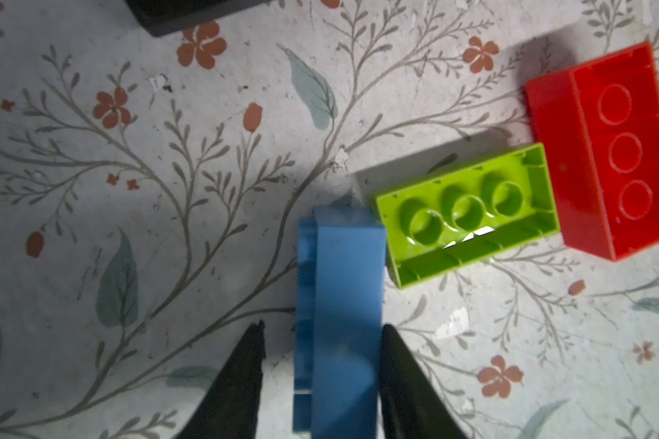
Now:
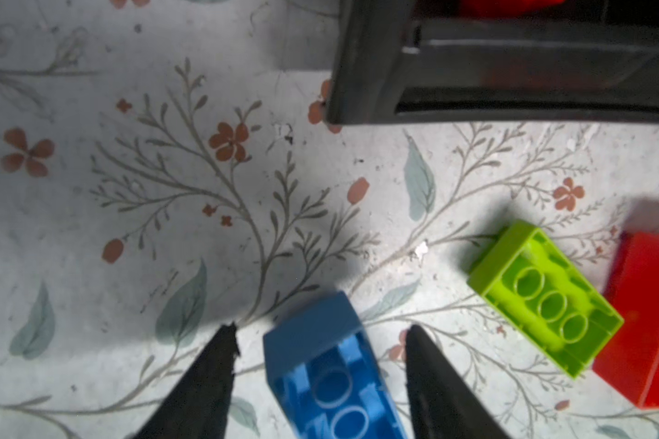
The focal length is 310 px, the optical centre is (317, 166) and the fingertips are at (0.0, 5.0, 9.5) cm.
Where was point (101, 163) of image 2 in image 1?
[1, 164]
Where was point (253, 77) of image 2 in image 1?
[116, 42]
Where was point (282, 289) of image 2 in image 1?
[210, 238]
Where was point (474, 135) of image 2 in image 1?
[353, 26]
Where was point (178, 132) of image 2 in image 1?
[62, 113]
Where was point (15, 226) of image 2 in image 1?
out of view
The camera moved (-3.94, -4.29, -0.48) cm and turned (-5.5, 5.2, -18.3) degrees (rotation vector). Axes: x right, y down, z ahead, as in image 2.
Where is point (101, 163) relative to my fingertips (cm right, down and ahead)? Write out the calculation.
Same point in image 1: (1, 164)
Lens distortion: small
Without the rotation = (1, 164) rotated by (5.5, -5.2, 18.3) degrees = (-46, 16)
Shift in x = -46 - 101 = -147 px
Pixels from centre = -46 - 317 = -363 px
Depth = (focal length * move right - pixels from centre * move ahead) / shift = (310 * (-3.94) - (-363) * (-0.48)) / (-147) = (-1221.4 - 174.24) / (-147) = -1395.64 / (-147) = 9.5 cm
Right of the camera = (x - centre x) * depth / focal length = (101 - 317) * 9.5 / 310 = -6.6 cm
Down from the camera = (y - centre y) * depth / focal length = (163 - 166) * 9.5 / 310 = -0.1 cm
From the fingertips = (right, down, depth) - fingertips = (-6.6, -0.1, 9.5) - (0.0, 5.0, 9.5) = (-6.6, -5.1, 0.0) cm
Between the fingers? no
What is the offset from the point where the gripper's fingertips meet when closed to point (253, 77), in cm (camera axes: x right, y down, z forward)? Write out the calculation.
Same point in image 1: (116, 42)
Lens distortion: small
Without the rotation = (116, 42) rotated by (5.5, -5.2, 18.3) degrees = (122, -73)
Shift in y = -73 - 77 = -150 px
Pixels from centre = -73 - 166 = -239 px
Depth = (focal length * move down - pixels from centre * move ahead) / shift = (310 * (-4.29) - (-239) * (-0.48)) / (-150) = (-1329.9 - 114.72) / (-150) = -1444.62 / (-150) = 9.6 cm
Right of the camera: about -2.0 cm
Down from the camera: about -2.6 cm
From the fingertips = (right, down, depth) - fingertips = (-2.0, -2.6, 9.6) - (0.0, 5.0, 9.5) = (-2.0, -7.6, 0.1) cm
Between the fingers? no
